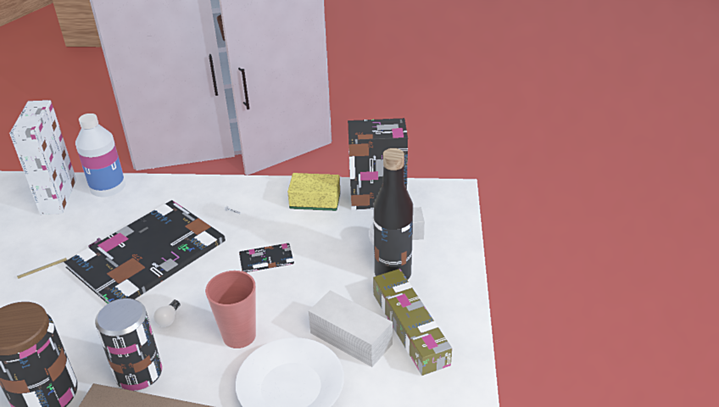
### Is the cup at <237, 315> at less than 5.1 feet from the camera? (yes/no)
yes

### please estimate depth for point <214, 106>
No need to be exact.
Somewhere near 9 feet.

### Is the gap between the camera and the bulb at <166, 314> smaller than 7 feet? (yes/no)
yes

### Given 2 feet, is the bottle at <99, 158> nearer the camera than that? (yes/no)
no

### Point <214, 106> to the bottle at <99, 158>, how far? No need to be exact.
Approximately 5 feet.

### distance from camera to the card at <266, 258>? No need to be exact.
Roughly 4 feet.

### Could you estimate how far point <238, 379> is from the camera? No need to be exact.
It's about 3 feet away.

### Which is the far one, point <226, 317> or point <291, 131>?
I'd go with point <291, 131>.

